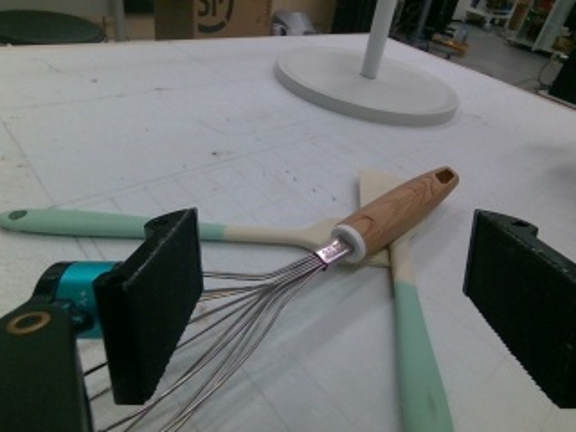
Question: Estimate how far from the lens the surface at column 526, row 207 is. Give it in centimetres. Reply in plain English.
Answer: The camera sees the surface at column 526, row 207 at a depth of 28.4 cm.

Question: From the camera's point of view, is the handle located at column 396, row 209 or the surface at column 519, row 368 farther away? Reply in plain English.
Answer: Between the surface at column 519, row 368 and the handle located at column 396, row 209, the more distant from the lens is the handle located at column 396, row 209.

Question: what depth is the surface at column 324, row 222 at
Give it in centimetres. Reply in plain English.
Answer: The surface at column 324, row 222 sits 22.0 cm from the camera.

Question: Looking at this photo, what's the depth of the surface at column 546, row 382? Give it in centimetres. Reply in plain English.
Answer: The surface at column 546, row 382 sits 7.4 cm from the camera.

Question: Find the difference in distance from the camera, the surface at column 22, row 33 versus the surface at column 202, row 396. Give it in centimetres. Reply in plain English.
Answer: Subtracting the depth of the surface at column 202, row 396 from that of the surface at column 22, row 33 gives 88.6 cm.

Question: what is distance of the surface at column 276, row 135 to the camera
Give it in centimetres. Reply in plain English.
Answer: The surface at column 276, row 135 is at a depth of 31.1 cm.

